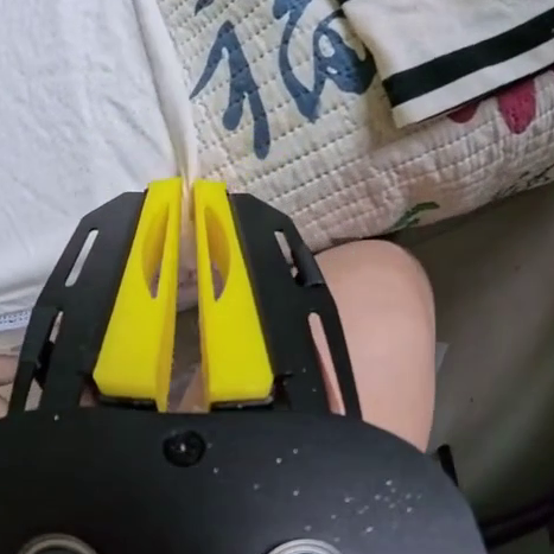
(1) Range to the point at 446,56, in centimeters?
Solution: ~13.1 cm
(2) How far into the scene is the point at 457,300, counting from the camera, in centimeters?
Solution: ~69.7 cm
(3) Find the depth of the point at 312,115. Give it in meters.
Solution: ~0.160 m
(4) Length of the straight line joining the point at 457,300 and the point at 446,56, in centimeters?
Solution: ~66.3 cm
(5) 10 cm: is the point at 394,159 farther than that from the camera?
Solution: Yes
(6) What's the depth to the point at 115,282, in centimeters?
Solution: ~7.6 cm
